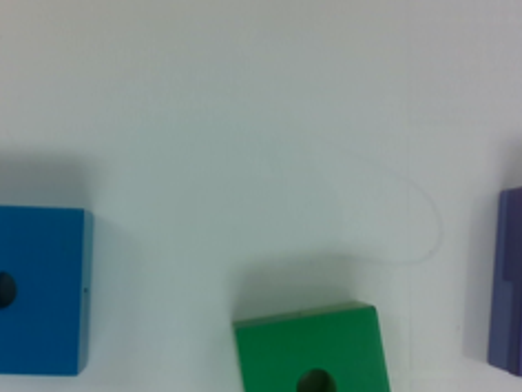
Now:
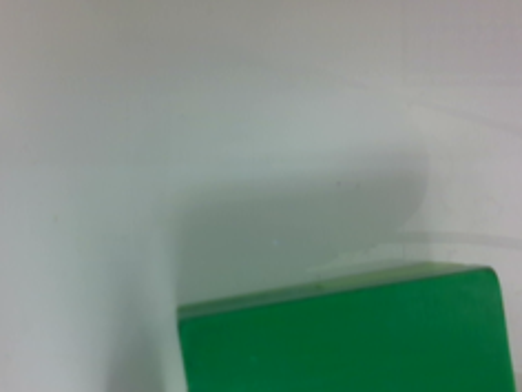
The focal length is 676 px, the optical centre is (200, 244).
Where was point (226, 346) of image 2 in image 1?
[257, 340]
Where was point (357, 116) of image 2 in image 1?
[320, 229]
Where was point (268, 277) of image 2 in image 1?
[276, 308]
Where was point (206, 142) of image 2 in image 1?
[246, 242]
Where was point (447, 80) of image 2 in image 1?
[365, 212]
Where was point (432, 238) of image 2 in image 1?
[358, 289]
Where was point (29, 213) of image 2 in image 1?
[160, 276]
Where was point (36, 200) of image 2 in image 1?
[164, 269]
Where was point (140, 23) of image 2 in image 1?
[215, 184]
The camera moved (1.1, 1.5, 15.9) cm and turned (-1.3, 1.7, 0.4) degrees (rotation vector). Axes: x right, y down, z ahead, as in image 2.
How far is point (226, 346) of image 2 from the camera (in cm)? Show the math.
In image 1: (257, 340)
Lens distortion: small
Without the rotation = (257, 340) rotated by (1.3, -1.7, -0.4) degrees = (237, 324)
Disparity in y = 324 - 346 = -22 px
Pixels from centre = 324 - 244 = 80 px
Depth = (focal length × move down - pixels from centre × move ahead) / disparity = (676 × 1.5 - 80 × 15.9) / (-22) = (1014 - 1272) / (-22) = -258 / (-22) = 11.7 cm
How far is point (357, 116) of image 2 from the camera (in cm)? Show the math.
In image 1: (320, 229)
Lens distortion: small
Without the rotation = (320, 229) rotated by (1.3, -1.7, -0.4) degrees = (299, 213)
Disparity in y = 213 - 116 = 97 px
Pixels from centre = 213 - 244 = -31 px
Depth = (focal length × move down - pixels from centre × move ahead) / disparity = (676 × 1.5 - (-31) × 15.9) / 97 = (1014 - (-492.9)) / 97 = 1506.9 / 97 = 15.5 cm
